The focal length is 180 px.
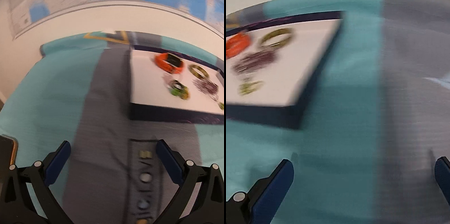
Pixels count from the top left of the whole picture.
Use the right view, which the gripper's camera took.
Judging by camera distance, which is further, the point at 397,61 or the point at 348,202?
the point at 397,61

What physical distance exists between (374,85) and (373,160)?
0.251 ft

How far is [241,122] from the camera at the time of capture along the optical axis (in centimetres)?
16.3

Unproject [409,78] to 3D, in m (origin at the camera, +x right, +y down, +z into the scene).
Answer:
(0.071, -0.034, 0.162)

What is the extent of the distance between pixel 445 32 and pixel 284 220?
0.305 meters

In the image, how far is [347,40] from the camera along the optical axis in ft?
0.727

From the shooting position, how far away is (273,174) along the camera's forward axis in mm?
92

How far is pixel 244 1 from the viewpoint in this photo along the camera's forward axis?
0.322 m

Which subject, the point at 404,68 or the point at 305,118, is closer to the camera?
the point at 305,118

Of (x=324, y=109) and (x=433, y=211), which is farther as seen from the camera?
(x=324, y=109)

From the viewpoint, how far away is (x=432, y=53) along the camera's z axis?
0.184 m

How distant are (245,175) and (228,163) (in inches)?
1.08

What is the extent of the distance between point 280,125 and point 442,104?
145 millimetres

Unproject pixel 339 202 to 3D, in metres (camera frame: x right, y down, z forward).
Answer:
(0.000, 0.060, 0.105)

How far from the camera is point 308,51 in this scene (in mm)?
220

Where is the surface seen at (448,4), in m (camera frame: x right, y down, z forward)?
(0.194, -0.201, 0.227)

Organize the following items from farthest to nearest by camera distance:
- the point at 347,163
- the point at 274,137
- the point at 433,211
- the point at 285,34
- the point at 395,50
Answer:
the point at 285,34, the point at 395,50, the point at 274,137, the point at 347,163, the point at 433,211

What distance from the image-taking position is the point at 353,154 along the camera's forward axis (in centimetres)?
12.6

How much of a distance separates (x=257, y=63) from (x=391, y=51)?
17.1 cm

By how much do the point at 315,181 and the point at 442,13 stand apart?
0.334 meters

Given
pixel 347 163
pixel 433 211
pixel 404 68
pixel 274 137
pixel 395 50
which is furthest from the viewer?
pixel 395 50

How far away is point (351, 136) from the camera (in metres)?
0.135

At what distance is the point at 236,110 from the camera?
0.142 meters
